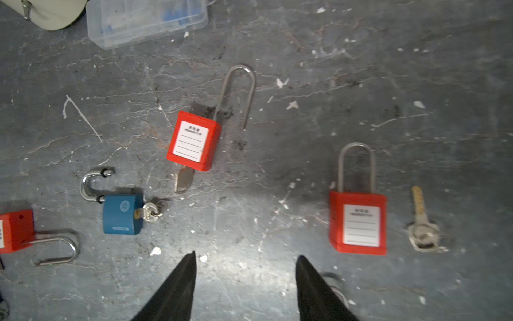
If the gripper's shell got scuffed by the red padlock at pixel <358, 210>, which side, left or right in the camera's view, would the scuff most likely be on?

Right.

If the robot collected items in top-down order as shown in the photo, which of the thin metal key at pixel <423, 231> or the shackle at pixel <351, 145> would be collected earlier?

The shackle.

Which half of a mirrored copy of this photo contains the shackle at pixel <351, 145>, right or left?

Left.

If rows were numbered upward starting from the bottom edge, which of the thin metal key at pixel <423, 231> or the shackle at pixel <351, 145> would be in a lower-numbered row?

The thin metal key.

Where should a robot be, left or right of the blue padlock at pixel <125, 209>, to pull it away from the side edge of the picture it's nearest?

Right.

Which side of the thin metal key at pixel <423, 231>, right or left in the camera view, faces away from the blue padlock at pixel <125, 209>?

Right.

